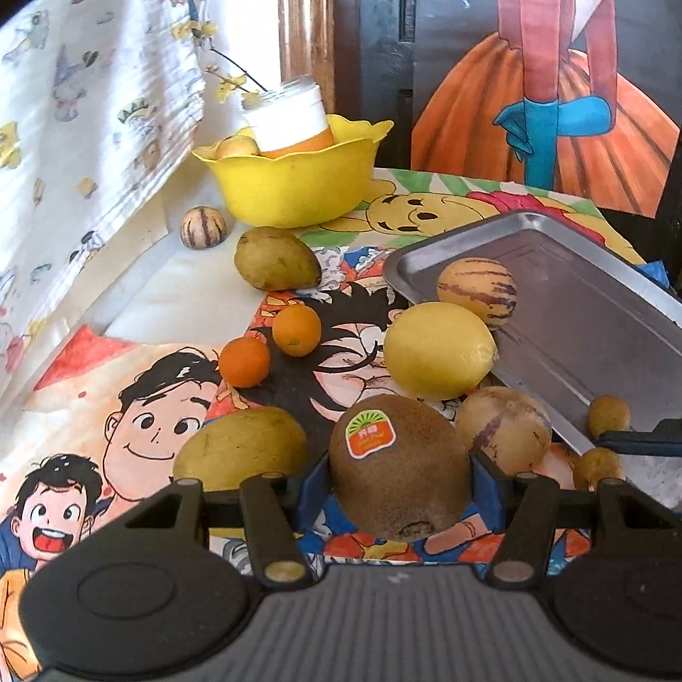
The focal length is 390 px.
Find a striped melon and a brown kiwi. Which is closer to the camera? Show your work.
Striped melon: at (476, 285), depth: about 23.6 cm
Brown kiwi: at (398, 463), depth: about 12.8 cm
Comparison: 12.8 < 23.6
Closer: brown kiwi
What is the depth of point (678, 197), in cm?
69.1
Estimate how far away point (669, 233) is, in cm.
76.3
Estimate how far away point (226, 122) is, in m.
0.376
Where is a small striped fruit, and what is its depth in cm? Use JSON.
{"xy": [202, 226], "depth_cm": 35.1}
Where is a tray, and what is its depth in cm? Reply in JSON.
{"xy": [595, 310], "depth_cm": 28.7}
